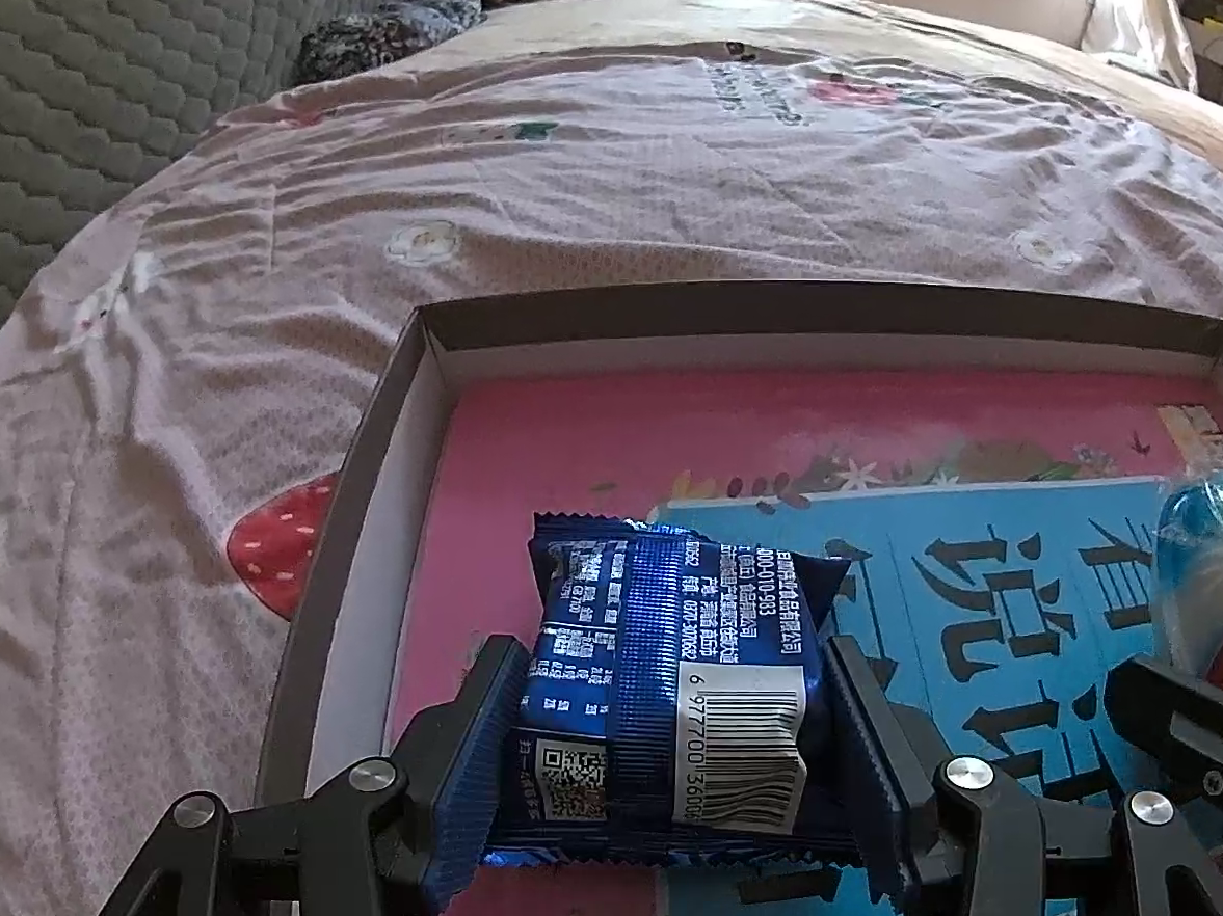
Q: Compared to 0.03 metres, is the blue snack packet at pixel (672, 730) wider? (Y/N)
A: Y
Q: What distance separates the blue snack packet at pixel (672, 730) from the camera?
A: around 9.8 centimetres
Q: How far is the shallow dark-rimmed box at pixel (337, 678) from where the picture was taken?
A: around 11.5 centimetres
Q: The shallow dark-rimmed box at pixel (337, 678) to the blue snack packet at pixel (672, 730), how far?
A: around 7.2 centimetres
